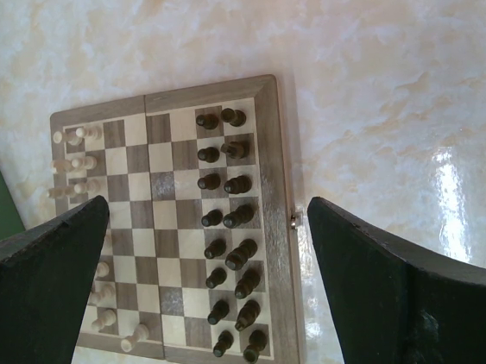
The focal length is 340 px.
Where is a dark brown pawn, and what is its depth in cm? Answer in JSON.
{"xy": [221, 308], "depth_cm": 33.0}
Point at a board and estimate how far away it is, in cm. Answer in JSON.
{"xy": [148, 169], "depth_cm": 36.8}
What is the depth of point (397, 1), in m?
0.301
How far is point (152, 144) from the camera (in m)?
0.366
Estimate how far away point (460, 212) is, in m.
0.285
